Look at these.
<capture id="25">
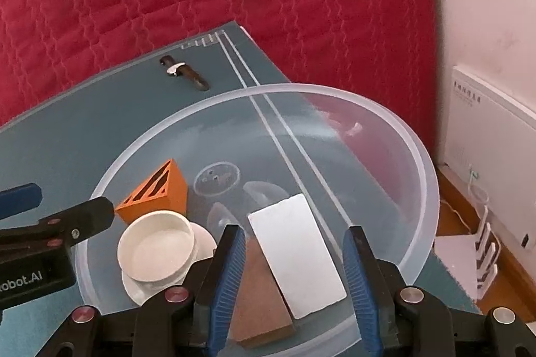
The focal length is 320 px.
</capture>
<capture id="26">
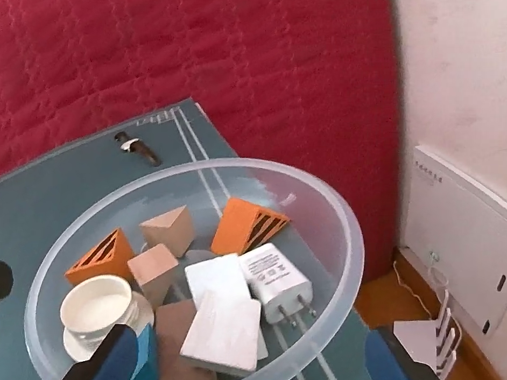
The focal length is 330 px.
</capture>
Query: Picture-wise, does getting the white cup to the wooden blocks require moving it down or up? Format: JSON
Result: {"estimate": "up"}
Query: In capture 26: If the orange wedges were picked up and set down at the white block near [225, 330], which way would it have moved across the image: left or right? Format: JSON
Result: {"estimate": "right"}
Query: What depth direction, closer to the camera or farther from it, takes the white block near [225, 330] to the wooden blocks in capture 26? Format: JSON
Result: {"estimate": "farther"}
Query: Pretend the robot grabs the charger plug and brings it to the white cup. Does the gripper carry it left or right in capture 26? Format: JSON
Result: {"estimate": "left"}
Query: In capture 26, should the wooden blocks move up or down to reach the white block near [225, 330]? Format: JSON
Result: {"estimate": "down"}
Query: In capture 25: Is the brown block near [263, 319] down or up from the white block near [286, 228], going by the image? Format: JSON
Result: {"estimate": "down"}
